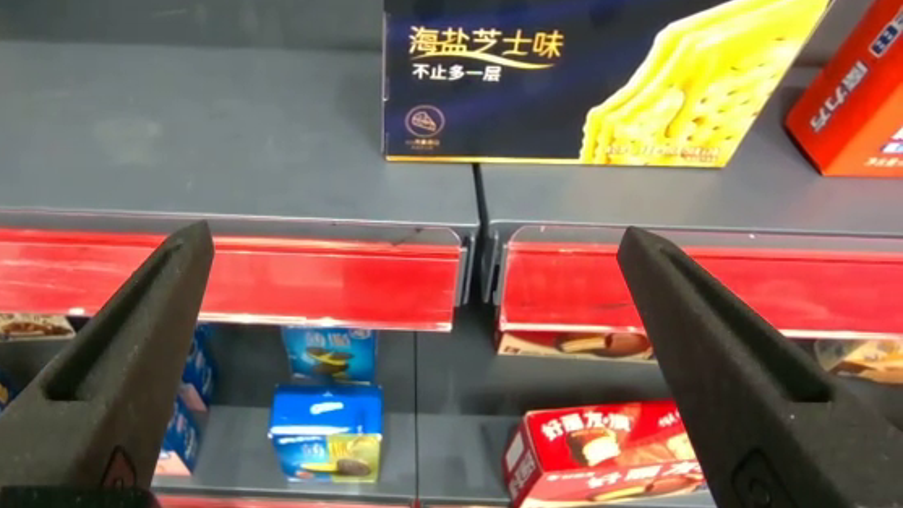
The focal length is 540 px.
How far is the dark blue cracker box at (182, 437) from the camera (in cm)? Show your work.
Physical size ≈ 5.9 cm
Endpoints: (173, 475), (189, 414)
Size in pixels = √((189 − 173)² + (475 − 414)²) = 63 px
Depth = focal length × physical size ÷ size in pixels = 540 × 5.9 ÷ 63 = 50.6 cm
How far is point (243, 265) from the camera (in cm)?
22.7
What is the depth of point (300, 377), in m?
0.585
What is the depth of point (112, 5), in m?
0.343
